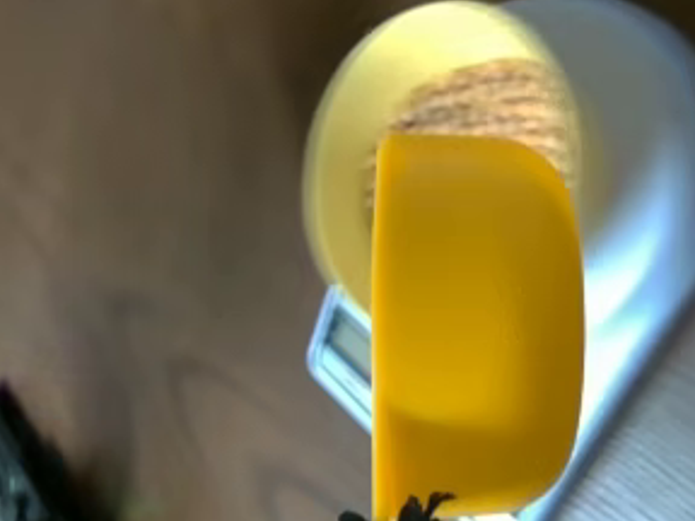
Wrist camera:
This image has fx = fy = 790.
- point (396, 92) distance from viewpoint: 12.6 inches.
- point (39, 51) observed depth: 27.1 inches.
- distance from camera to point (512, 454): 4.0 inches.
